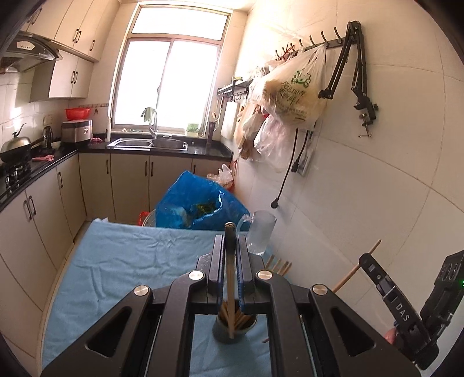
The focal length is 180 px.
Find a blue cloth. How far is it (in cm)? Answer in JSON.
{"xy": [115, 258], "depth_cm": 43.8}
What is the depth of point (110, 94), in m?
1.41
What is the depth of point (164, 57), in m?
1.47
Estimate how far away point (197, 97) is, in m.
1.79
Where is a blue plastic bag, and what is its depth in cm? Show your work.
Pixel: (181, 208)
Edges: (162, 198), (241, 203)
Span in the image = sqrt((241 - 162)^2 + (203 - 198)^2) = 79 px
Actual span ≈ 40.5 cm
Distance from the camera = focal length * actual span / span in the image = 180 * 40.5 / 79 = 92.3 cm
